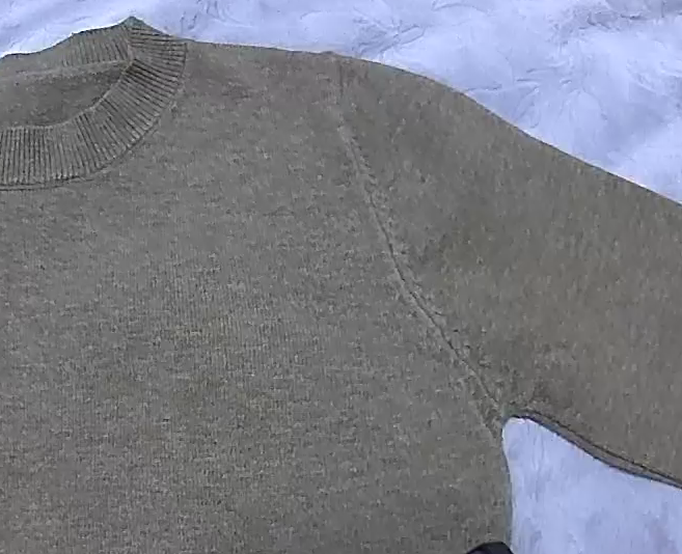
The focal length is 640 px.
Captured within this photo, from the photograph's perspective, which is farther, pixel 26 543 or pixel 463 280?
pixel 463 280

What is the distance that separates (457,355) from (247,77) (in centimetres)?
17.1

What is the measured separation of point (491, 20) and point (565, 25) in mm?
49

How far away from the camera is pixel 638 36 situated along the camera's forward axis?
0.355 metres

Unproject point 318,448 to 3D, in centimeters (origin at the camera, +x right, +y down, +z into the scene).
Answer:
(-0.8, 7.0, 25.5)

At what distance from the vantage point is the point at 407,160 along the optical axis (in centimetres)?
31.0

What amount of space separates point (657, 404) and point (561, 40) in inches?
8.18

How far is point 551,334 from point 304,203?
0.422 feet

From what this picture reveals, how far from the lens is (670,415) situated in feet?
0.883

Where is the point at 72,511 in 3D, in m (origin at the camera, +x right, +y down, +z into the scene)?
(-0.108, 0.096, 0.231)

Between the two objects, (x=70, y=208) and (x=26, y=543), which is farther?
(x=70, y=208)

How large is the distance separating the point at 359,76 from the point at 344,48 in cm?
2.5

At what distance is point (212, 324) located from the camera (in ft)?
0.889

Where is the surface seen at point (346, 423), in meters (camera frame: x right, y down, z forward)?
(0.003, 0.060, 0.260)

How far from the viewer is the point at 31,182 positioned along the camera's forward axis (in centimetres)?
28.4

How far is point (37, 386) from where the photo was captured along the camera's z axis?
24.9 cm

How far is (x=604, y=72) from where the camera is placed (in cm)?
34.3

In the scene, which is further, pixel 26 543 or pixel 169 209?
pixel 169 209

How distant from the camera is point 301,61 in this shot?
1.051 feet

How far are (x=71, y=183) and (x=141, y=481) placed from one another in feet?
0.486

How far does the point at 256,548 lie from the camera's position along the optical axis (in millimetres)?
235
